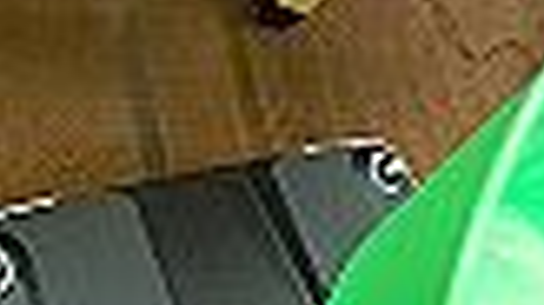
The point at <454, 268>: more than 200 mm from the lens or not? Nope.
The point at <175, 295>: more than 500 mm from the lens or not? Yep.
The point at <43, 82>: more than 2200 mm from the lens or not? Nope.
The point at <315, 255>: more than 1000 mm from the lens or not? Nope.
